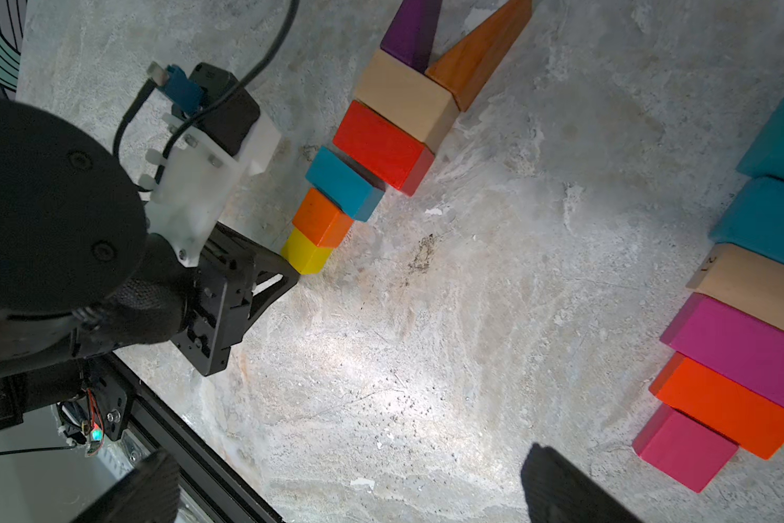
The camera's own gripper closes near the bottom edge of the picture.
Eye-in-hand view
<question>Move the end effector until it points at the beige block at (x=397, y=91) — how far in each direction, sideways and vertical? (Unit: cm)</question>
<answer>The gripper is lined up with the beige block at (x=397, y=91) once it moves 3.0 cm to the right and 9.5 cm up.</answer>
<question>What is the forward (approach-axis) distance from the jaw tips to the beige block at (x=397, y=91)? (Unit: cm)</question>
<answer>In the gripper's forward direction, the gap from the tips to the beige block at (x=397, y=91) measures 18.6 cm.</answer>
<question>Distance from the end of the fingers to the orange cube at (x=690, y=388), please. (Unit: cm)</question>
<answer>The straight-line distance between the gripper tips and the orange cube at (x=690, y=388) is 19.5 cm.</answer>
<question>How far are the tips of the gripper jaws from the pink block at (x=677, y=445)? (Unit: cm)</question>
<answer>The pink block at (x=677, y=445) is located 19.2 cm from the end effector's fingertips.</answer>
